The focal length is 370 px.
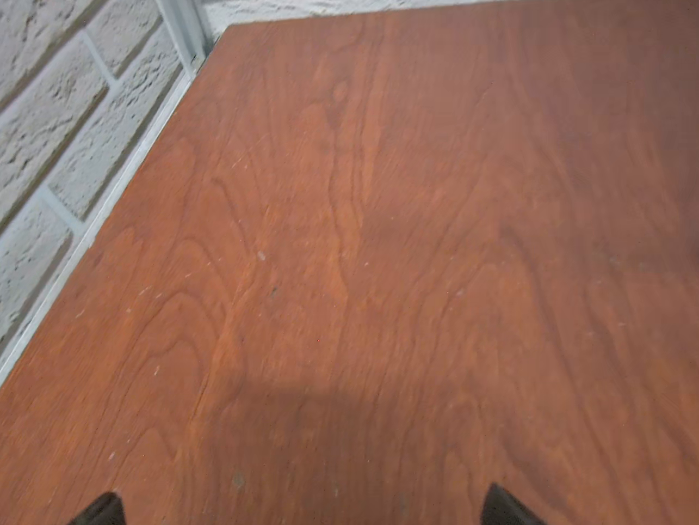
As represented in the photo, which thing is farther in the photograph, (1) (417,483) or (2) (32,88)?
(2) (32,88)

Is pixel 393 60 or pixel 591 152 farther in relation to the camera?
pixel 393 60

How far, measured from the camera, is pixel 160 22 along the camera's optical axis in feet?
1.267

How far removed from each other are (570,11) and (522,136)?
0.490 feet

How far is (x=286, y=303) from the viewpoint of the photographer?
0.651 ft

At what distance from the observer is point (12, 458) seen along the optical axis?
0.161m

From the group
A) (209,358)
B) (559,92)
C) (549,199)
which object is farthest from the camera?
(559,92)

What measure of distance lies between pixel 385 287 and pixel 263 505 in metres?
0.113

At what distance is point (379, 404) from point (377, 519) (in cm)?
4.3

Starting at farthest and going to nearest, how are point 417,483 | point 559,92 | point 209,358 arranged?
point 559,92, point 209,358, point 417,483

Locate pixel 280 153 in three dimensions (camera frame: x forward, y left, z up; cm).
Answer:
(27.1, 5.2, 7.3)

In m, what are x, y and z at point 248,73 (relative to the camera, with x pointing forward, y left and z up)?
(0.336, 0.093, 0.158)

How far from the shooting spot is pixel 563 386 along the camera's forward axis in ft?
0.541

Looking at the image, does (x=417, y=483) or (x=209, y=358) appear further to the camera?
(x=209, y=358)

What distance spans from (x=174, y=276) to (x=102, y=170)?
0.180 metres

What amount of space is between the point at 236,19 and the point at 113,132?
183 mm

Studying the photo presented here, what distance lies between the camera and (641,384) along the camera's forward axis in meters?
0.164

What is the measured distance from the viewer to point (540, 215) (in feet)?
0.714

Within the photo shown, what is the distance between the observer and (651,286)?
0.620 feet

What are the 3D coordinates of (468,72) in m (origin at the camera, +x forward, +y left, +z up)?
(0.301, -0.087, 0.132)

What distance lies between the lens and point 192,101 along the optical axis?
1.061ft

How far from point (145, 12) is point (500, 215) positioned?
1.267 feet

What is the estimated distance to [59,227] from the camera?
0.280 meters
